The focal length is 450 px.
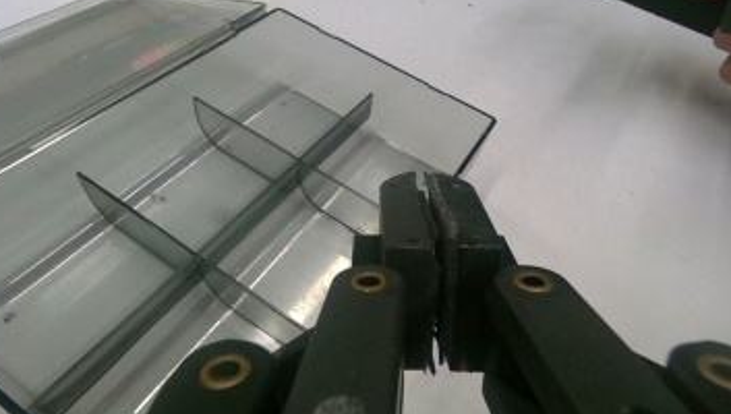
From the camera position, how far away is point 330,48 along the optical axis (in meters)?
0.224

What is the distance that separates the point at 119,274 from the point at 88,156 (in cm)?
6.8

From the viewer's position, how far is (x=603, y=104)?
29.9cm

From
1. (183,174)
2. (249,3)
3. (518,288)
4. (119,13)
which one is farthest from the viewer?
(249,3)

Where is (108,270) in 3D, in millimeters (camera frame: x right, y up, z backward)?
(-99, -24, -175)

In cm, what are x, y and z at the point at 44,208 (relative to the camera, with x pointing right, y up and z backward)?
(-13.3, 0.0, -18.8)

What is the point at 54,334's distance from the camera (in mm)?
158

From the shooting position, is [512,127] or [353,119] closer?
[353,119]

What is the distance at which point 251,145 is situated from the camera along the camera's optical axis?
0.205m

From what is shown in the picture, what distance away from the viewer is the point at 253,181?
0.698 feet

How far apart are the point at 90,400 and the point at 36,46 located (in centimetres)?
20.2

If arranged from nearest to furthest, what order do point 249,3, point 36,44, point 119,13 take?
point 36,44
point 119,13
point 249,3

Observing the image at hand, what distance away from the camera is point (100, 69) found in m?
0.244

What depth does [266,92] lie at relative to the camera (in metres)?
0.253

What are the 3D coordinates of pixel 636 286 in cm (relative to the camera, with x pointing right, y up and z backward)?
(12.9, -3.8, -21.0)

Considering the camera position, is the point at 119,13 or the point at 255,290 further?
the point at 119,13

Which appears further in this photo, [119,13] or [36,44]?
[119,13]

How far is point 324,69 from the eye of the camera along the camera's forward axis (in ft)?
0.777

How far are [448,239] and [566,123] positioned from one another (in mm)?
233

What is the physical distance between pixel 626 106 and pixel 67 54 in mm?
345

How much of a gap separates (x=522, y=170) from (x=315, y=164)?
0.116 meters

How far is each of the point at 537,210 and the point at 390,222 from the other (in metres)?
0.164

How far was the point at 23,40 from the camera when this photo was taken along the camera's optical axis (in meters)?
0.248
